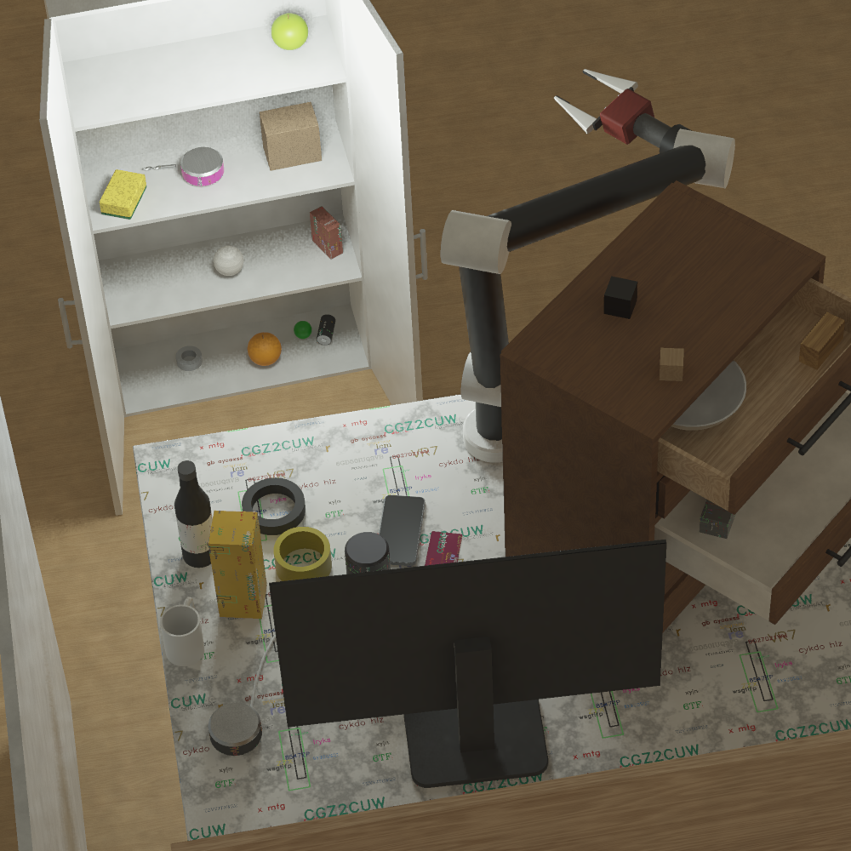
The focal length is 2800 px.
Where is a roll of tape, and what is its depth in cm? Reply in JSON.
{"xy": [299, 542], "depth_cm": 476.0}
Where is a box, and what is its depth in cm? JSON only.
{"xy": [237, 564], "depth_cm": 457.1}
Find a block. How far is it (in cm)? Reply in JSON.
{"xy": [821, 340], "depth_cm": 439.8}
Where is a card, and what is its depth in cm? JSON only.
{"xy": [443, 548], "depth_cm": 476.3}
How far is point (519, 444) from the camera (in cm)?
445.8
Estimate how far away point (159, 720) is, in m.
5.445
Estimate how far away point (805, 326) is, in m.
4.478
